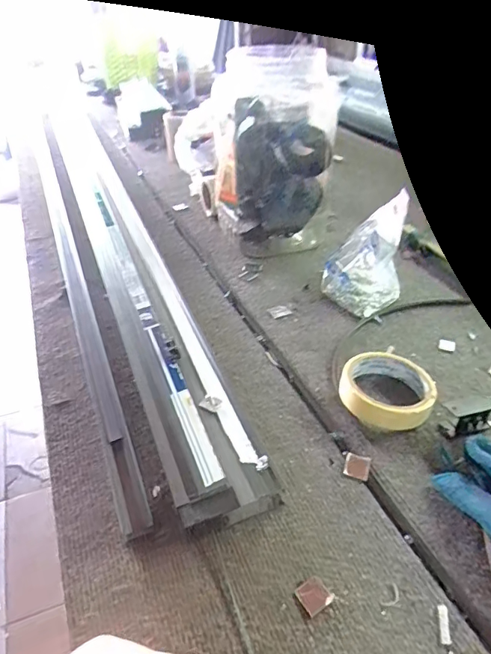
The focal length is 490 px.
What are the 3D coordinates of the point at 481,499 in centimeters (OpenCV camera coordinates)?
(18.7, 13.6, 38.4)

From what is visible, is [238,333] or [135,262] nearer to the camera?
[238,333]

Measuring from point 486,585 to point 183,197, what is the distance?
2.759 feet

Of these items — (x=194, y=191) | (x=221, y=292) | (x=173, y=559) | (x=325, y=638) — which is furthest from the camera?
(x=194, y=191)

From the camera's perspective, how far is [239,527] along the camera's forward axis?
0.398m

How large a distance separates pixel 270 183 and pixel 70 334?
354 mm

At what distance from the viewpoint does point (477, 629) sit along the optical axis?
0.332 metres

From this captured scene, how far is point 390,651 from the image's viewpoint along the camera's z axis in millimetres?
322

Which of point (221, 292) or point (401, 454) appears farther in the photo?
point (221, 292)

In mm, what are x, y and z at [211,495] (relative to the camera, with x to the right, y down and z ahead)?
(-28, 139, 401)

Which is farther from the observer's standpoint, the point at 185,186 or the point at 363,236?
the point at 185,186

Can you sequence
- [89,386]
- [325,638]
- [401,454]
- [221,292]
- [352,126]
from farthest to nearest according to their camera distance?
[352,126], [221,292], [89,386], [401,454], [325,638]

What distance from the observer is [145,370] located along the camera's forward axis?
544mm

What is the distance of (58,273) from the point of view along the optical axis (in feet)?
2.473

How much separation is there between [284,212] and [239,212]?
0.227 feet

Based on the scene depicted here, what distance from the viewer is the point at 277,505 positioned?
0.412 metres

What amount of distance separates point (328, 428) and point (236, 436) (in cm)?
9.4

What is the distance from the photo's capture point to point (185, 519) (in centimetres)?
38.3

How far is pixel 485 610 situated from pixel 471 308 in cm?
39.5

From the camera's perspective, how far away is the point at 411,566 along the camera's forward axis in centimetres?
36.6

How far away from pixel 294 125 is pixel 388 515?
506mm

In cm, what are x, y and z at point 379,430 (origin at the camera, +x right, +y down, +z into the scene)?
(12.9, 10.0, 46.9)

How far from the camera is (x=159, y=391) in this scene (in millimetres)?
509
